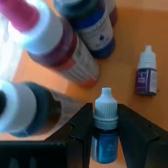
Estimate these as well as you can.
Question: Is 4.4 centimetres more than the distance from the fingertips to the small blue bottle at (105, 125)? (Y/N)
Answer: Y

